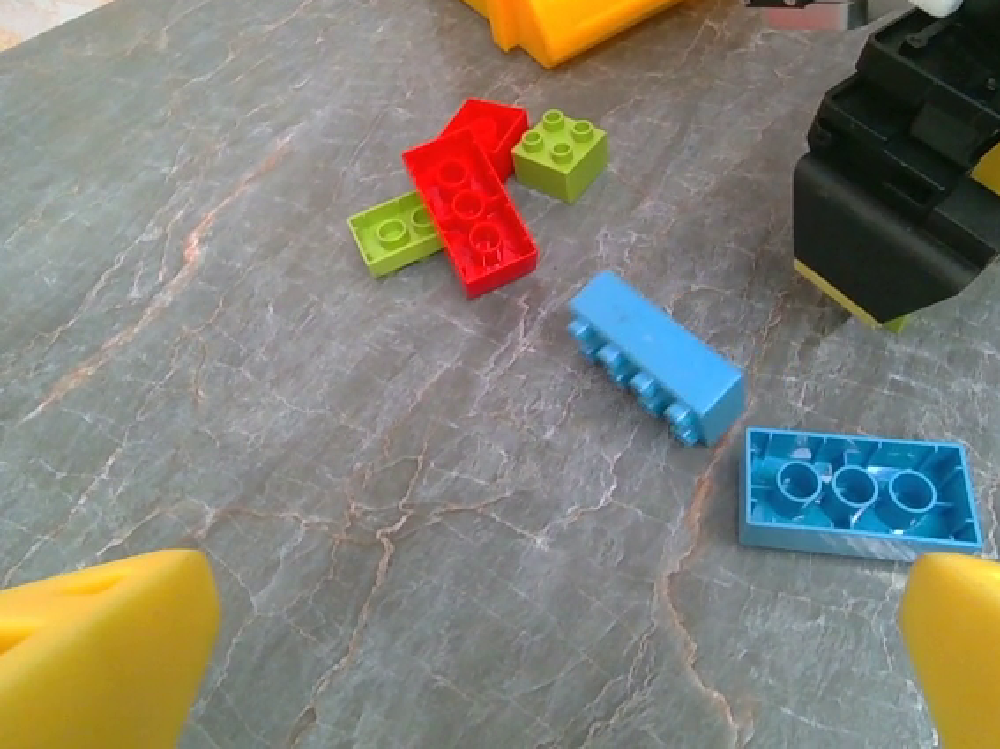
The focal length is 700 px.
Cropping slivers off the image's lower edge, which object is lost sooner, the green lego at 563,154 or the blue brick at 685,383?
the blue brick
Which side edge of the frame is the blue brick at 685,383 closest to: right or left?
right
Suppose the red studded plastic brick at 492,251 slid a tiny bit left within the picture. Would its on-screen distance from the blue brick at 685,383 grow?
yes
